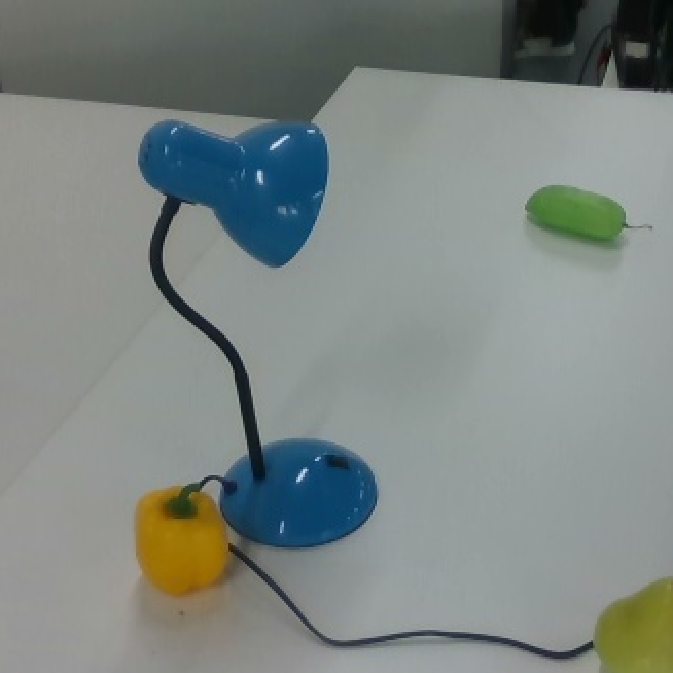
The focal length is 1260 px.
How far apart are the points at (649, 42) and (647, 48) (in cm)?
0.6
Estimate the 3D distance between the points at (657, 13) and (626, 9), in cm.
2.8
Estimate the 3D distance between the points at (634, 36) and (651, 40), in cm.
2.0
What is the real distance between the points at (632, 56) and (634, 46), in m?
0.008
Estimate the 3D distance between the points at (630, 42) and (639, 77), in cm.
2.8
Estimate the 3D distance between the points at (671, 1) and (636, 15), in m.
0.028
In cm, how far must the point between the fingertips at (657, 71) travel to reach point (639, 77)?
5.8
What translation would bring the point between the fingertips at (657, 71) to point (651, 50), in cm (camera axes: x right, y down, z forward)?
-1.9, -0.1, -5.6
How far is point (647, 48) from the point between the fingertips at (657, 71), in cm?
6.1
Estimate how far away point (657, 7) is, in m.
0.969
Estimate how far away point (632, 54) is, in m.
0.983
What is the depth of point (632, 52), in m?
0.982
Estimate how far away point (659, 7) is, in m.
0.969
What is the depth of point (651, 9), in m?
0.947
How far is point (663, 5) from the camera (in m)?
0.968
